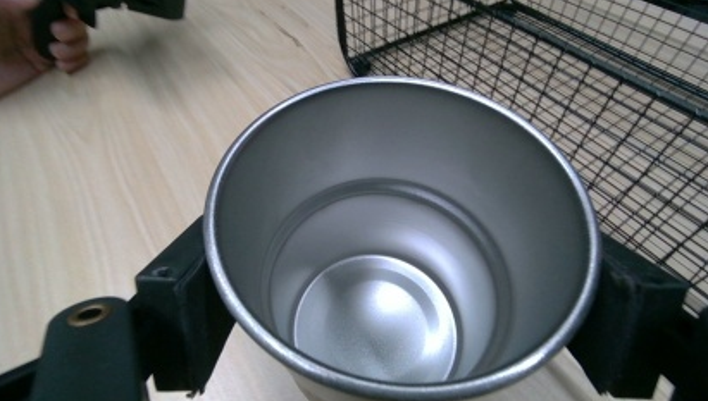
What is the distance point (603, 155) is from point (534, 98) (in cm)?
6.9

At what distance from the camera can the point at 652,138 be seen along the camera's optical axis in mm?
266

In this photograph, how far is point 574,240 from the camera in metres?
0.069

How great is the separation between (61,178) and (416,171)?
0.266 metres

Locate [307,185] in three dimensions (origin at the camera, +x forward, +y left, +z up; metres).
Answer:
(0.101, 0.013, 0.004)

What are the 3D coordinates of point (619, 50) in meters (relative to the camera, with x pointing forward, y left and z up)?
(0.320, -0.227, 0.128)

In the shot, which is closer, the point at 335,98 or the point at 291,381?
the point at 335,98

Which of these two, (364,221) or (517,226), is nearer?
(517,226)

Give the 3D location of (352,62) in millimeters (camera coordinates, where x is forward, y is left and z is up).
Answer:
(321, 2, 119)

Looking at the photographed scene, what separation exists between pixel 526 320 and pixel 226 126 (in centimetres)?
26.0

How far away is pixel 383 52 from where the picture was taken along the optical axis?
13.28 inches

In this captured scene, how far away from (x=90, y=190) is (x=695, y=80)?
0.465 metres

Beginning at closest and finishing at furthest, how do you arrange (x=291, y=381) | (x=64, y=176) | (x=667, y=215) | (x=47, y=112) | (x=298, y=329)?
(x=298, y=329) → (x=291, y=381) → (x=667, y=215) → (x=64, y=176) → (x=47, y=112)

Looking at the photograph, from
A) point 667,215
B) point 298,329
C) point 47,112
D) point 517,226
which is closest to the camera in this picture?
point 517,226

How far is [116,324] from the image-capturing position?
5.6 centimetres

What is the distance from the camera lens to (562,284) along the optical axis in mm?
69

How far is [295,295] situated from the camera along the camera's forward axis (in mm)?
120

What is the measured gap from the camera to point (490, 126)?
0.086 meters

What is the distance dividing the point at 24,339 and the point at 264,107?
20.6 centimetres

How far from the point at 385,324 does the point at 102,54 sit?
0.386m

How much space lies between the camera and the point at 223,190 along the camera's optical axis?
0.230ft

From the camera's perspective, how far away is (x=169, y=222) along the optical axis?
23.1 centimetres

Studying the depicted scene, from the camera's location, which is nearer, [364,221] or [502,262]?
[502,262]
